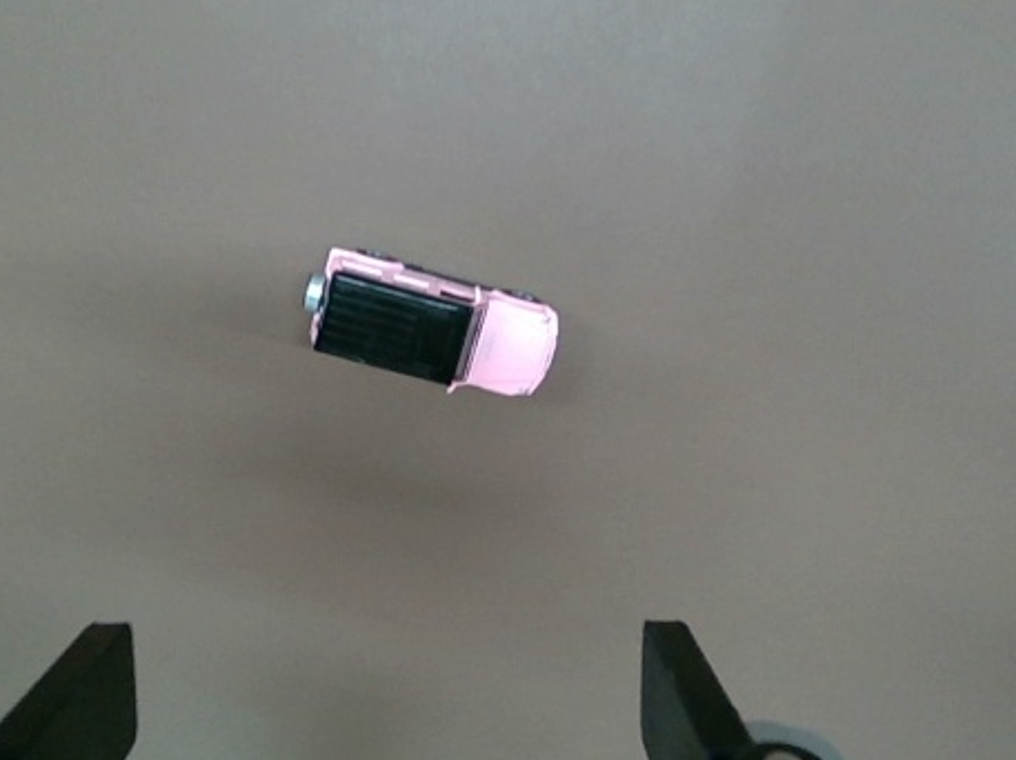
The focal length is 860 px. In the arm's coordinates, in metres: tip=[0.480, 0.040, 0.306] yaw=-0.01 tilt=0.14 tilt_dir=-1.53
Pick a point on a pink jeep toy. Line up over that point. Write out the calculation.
Pink jeep toy: at (385, 312)
Where the gripper would land: (419, 311)
Gap right in the picture ≈ -0.017 m
Gap up in the picture ≈ 0.001 m
Picture right, in the arm's axes = (cos(yaw), sin(yaw)) = (cos(-0.01), sin(-0.01)) = (1.000, -0.010)
Picture up, in the arm's axes = (-sin(yaw), cos(yaw)) = (0.010, 1.000)
Move = gap right * picture right + gap up * picture up = -0.017 * (1.000, -0.010) + 0.001 * (0.010, 1.000) = (-0.017, 0.001) m
New position = tip + move = (0.480, 0.040) + (-0.017, 0.001) = (0.463, 0.041) m
Distance to move = sqrt((-0.017)^2 + 0.001^2) = 0.017 m
Lined up before the move (within 0.02 m)? 0.017 < 0.02, so yes
